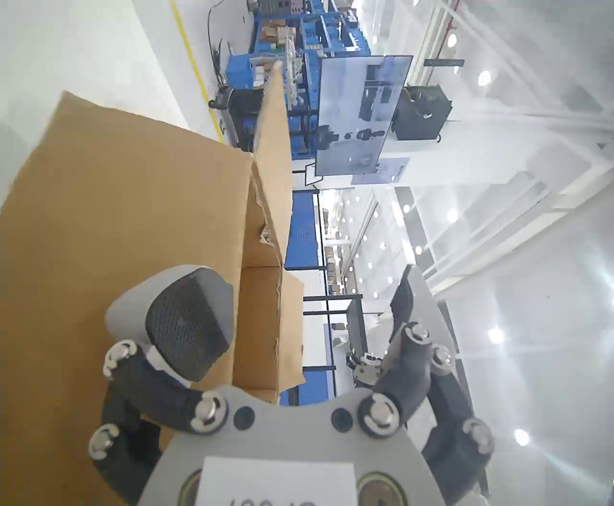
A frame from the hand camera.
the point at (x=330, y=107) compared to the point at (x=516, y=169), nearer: point at (x=330, y=107)
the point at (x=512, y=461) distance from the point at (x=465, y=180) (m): 4.4
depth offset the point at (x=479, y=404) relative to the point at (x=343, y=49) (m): 1.0
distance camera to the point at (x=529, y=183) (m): 3.3
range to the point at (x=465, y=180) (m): 3.2
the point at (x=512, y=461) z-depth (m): 3.1
